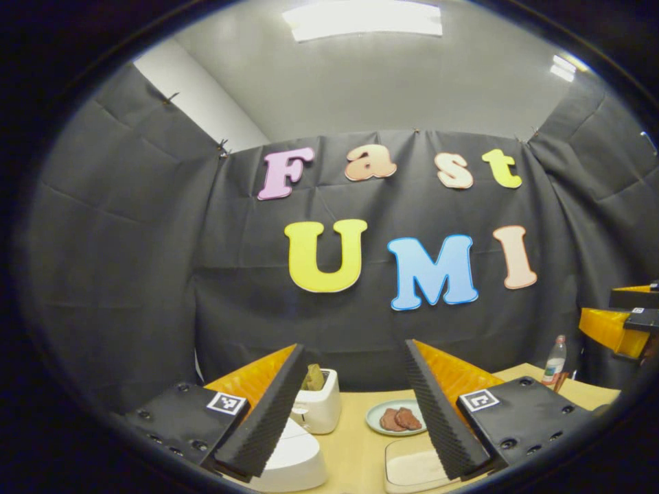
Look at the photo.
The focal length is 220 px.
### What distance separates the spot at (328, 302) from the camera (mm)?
832 millimeters.

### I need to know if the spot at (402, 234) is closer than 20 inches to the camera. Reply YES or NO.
NO.

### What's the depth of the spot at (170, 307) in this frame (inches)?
32.0 inches.

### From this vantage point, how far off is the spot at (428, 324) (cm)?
69.0 centimeters.

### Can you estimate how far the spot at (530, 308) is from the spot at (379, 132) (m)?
1.218 meters.

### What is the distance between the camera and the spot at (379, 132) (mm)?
1027 millimeters.

